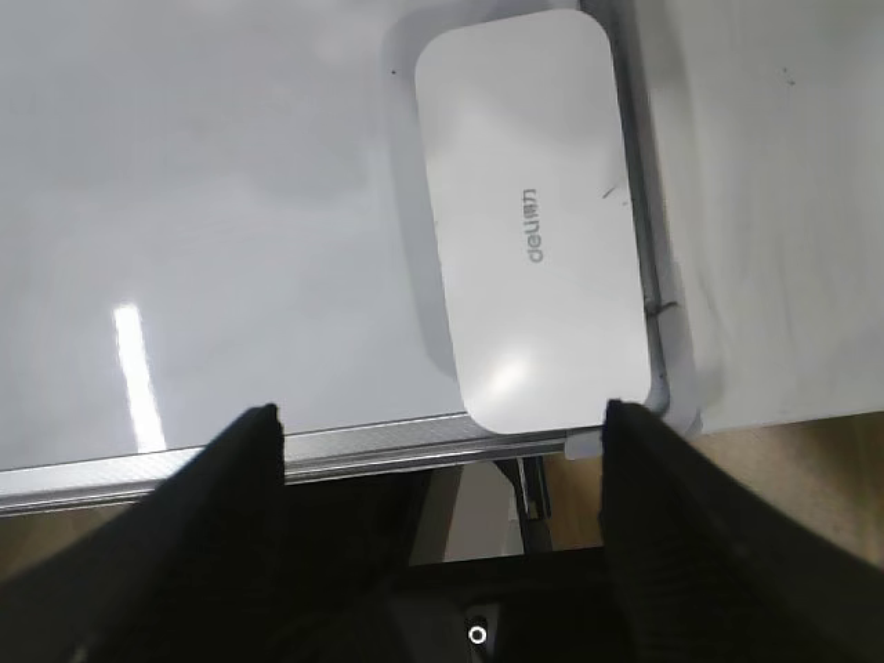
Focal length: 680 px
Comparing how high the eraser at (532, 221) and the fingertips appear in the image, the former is higher.
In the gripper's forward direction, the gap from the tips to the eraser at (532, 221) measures 98 mm.
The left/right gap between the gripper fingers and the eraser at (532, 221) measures 30 mm to the right.
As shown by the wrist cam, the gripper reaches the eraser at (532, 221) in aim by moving up.
